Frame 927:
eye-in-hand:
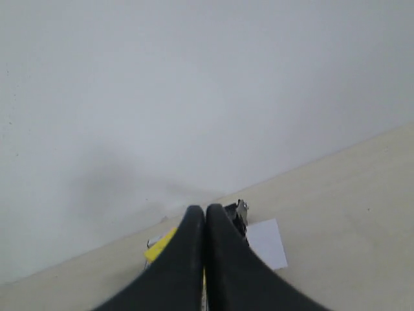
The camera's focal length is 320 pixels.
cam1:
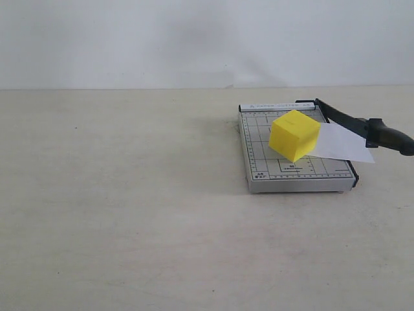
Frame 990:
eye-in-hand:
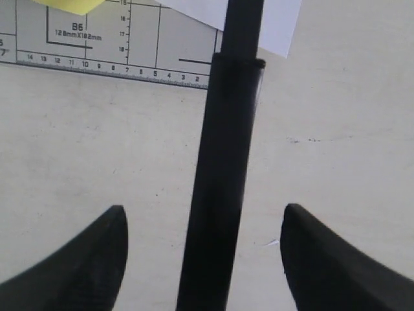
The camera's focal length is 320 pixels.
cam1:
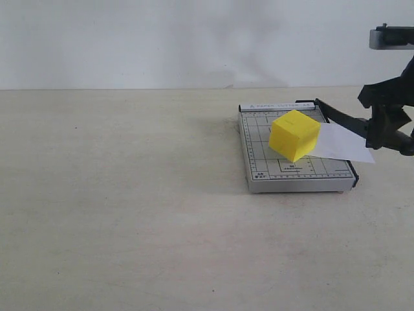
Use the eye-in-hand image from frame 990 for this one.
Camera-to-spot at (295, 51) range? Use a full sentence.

The spot at (295, 51) has a depth from the camera of 25.1 cm.

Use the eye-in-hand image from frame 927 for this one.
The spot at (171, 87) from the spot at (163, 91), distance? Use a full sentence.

The straight-line distance between the spot at (171, 87) and the spot at (163, 91) is 1.9 cm.

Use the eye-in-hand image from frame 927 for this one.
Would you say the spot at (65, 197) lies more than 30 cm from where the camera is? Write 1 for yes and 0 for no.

1

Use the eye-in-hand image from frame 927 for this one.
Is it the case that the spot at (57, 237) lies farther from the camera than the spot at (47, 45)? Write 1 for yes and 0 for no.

1

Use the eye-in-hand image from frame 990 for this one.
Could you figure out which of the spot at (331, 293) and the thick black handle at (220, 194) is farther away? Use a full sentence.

Of the pair the spot at (331, 293) and the thick black handle at (220, 194), the one farther out is the thick black handle at (220, 194).

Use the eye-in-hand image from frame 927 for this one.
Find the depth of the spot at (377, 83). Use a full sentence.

The depth at the spot at (377, 83) is 63.3 cm.

